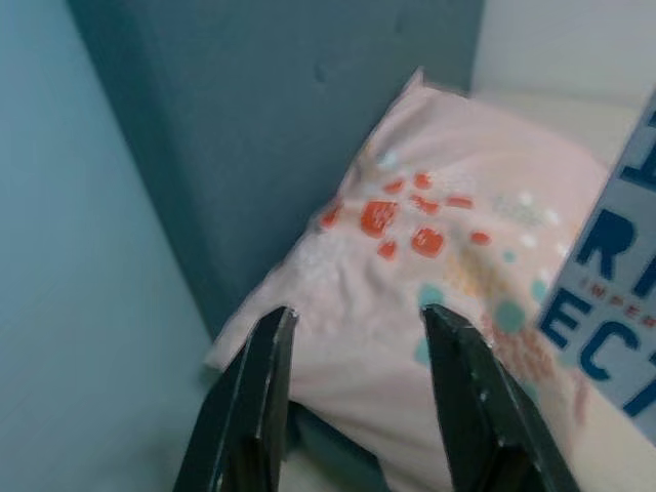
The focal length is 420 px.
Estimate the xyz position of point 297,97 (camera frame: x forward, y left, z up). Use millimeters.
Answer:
(478, 38, 169)

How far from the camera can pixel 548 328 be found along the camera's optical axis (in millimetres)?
333

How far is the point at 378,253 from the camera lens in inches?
16.69

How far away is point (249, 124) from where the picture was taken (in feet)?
1.399

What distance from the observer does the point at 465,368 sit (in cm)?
8.3

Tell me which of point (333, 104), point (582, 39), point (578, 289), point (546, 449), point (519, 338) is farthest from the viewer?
point (582, 39)

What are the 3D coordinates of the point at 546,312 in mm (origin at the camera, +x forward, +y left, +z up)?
(335, -173, -53)

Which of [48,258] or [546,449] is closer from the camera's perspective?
[546,449]

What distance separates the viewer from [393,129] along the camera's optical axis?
63.7 cm

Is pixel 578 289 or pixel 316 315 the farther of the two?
pixel 316 315

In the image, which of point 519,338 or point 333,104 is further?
point 333,104

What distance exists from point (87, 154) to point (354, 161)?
1.156 ft

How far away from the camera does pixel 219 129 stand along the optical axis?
396 mm

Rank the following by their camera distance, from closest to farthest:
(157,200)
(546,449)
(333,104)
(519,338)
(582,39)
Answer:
(546,449) < (519,338) < (157,200) < (333,104) < (582,39)

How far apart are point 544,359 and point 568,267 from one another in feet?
0.324

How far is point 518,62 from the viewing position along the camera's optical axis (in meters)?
0.891

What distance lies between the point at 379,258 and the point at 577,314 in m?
0.179

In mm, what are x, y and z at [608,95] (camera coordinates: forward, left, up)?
(862, -573, 311)

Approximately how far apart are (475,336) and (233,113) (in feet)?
1.207

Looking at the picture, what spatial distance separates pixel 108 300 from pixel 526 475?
1.597 ft

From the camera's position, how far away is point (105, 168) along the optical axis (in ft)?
1.357

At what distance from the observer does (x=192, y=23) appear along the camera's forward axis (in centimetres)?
33.2

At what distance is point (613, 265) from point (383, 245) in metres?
0.205
